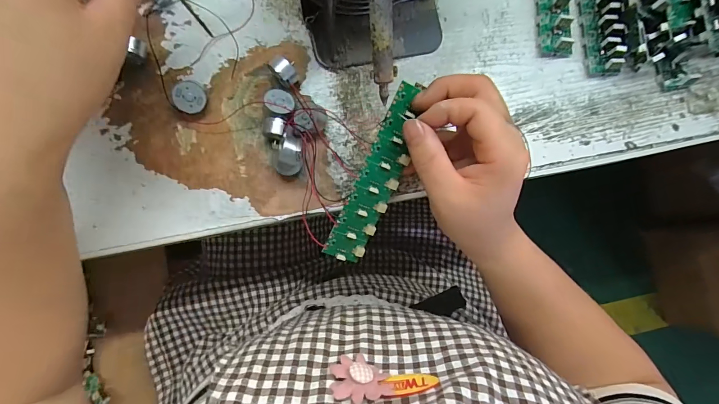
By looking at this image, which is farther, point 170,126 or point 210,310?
point 210,310

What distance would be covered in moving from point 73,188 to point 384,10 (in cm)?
26.2

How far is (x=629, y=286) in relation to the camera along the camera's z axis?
1.072 metres

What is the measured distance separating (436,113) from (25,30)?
0.667 ft

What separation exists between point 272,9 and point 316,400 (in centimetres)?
29.6

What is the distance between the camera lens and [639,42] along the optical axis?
0.944 ft

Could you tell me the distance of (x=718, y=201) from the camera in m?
0.804

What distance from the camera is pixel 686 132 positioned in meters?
0.311

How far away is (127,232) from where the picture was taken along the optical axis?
0.269 m

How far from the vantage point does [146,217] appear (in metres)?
0.272

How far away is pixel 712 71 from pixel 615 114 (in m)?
0.108

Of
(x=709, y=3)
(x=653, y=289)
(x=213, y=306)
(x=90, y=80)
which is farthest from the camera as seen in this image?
(x=653, y=289)

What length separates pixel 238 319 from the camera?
405mm

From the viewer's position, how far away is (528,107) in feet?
0.995

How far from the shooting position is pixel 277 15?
0.964 ft

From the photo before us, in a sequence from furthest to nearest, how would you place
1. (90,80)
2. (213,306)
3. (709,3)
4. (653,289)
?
(653,289)
(213,306)
(709,3)
(90,80)

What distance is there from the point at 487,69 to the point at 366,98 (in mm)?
109

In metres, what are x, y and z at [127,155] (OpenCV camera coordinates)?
(-0.183, -0.036, 0.275)

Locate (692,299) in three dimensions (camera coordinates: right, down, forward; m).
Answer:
(0.851, 0.251, 0.892)

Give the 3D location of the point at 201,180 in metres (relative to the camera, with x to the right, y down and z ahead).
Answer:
(-0.126, -0.017, 0.278)

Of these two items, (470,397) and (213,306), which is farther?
(213,306)

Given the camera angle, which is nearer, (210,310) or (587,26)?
(587,26)

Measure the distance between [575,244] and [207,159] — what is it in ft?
4.310
